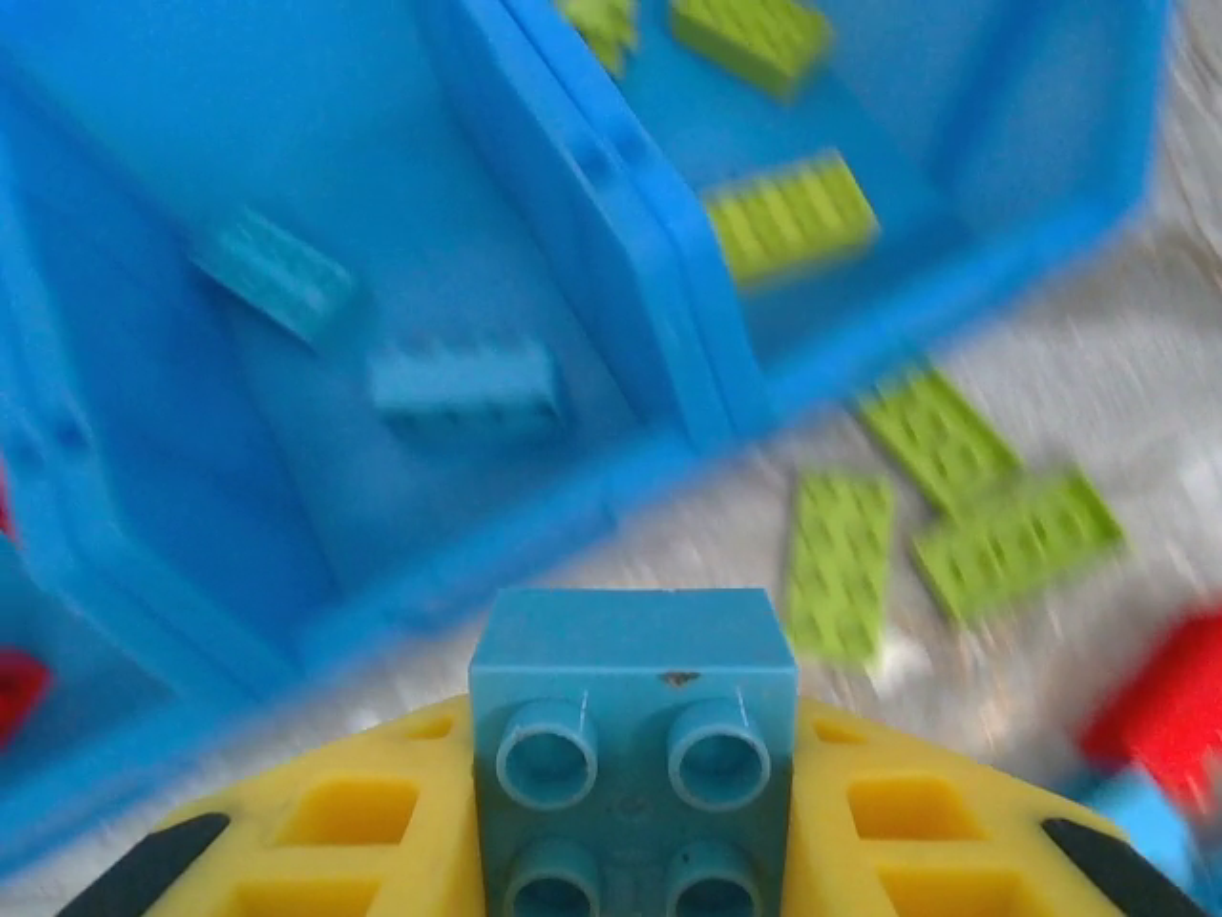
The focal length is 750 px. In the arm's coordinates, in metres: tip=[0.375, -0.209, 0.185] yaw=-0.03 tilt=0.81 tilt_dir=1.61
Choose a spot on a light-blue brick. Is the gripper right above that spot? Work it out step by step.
Light-blue brick: pixel (631, 669)
Going straight down, the gripper lands at: (630, 741)
Offset right in the image ≈ 0.002 m
Offset up in the image ≈ 0.006 m
Image right, in the arm's axes = (cos(yaw), sin(yaw)) = (cos(-0.03), sin(-0.03)) = (1.000, -0.030)
Image up, in the arm's axes = (-sin(yaw), cos(yaw)) = (0.030, 1.000)
Move = offset right × image right + offset up × image up = 0.002 × (1.000, -0.030) + 0.006 × (0.030, 1.000) = (0.002, 0.006) m
Target = tip + move = (0.375, -0.209) + (0.002, 0.006) = (0.377, -0.203) m
Distance to move = √(0.002² + 0.006²) = 0.006 m
Lined up (within 0.02 m)? 0.006 < 0.02, so yes
